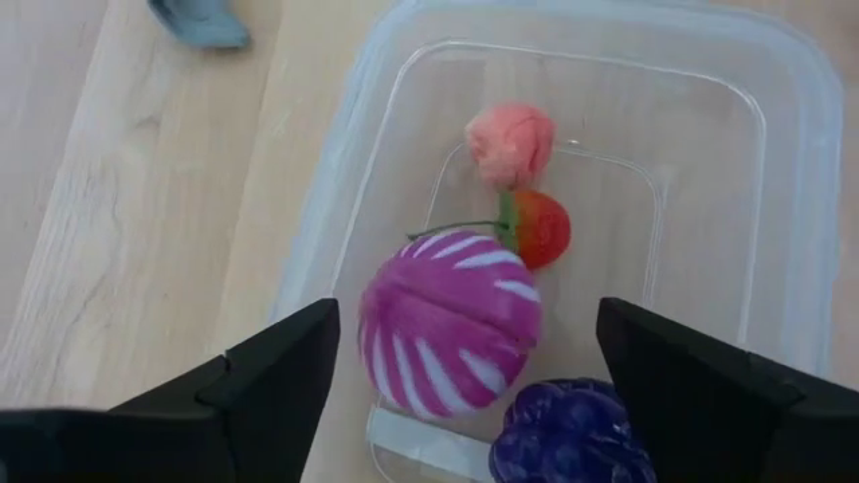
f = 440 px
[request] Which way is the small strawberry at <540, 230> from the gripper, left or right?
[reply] right
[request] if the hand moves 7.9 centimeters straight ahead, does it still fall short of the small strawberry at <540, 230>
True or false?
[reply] False
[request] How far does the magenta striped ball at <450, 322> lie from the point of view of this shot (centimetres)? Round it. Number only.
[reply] 11
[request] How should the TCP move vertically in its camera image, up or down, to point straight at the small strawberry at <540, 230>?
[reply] up
